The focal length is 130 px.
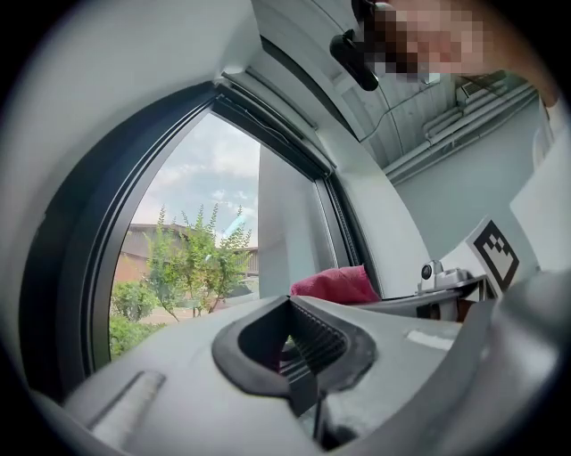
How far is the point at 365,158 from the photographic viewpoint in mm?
640

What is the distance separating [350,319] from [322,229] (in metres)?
0.63

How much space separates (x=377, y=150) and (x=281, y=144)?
185.5 cm

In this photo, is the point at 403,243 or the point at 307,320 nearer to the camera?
the point at 307,320

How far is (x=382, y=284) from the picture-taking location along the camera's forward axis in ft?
1.49

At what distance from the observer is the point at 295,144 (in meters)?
0.55

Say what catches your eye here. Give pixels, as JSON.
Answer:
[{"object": "cloth", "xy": [335, 285]}]

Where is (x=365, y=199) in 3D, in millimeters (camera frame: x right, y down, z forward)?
(388, -139, 600)

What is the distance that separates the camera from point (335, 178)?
730 mm

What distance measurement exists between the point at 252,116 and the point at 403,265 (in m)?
0.79

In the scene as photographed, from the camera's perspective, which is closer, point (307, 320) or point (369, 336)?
point (369, 336)

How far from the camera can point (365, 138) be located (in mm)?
1265

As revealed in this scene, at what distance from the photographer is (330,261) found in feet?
1.92

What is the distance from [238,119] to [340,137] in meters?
0.71

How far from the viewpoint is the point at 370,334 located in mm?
46

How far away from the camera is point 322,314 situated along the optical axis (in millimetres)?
72

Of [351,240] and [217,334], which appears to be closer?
[217,334]

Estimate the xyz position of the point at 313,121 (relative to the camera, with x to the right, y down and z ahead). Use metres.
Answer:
(0.242, -0.956, 1.008)
